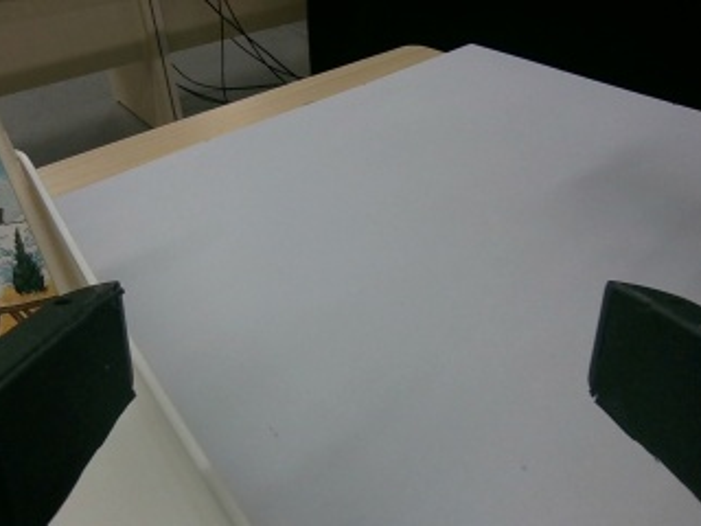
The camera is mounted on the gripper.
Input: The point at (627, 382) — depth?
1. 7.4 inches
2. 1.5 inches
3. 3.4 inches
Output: 3.
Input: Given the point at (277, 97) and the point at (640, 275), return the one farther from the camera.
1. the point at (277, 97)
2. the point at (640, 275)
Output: 1.
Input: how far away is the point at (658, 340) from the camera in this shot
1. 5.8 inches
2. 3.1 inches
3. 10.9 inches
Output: 2.
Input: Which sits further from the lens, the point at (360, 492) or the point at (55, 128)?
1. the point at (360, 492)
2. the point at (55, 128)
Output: 2.
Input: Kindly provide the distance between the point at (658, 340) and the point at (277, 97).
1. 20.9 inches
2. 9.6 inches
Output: 1.
